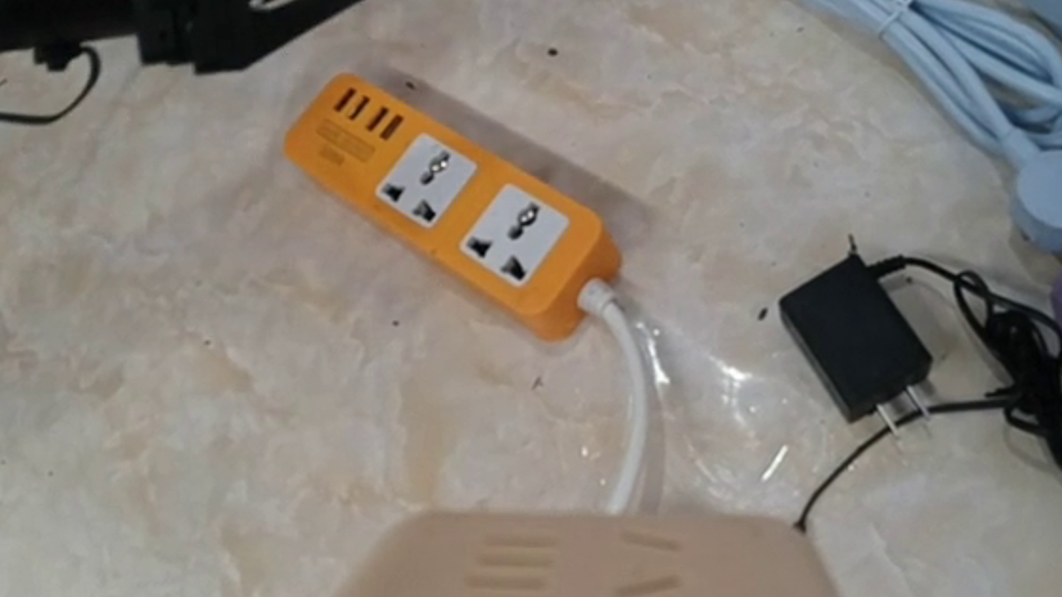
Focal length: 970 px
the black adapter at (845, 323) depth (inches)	13.2
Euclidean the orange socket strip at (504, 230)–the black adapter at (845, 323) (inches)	5.3
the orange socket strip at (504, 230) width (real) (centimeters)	5.0
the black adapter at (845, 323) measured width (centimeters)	3.6
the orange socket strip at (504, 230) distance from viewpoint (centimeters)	37.8
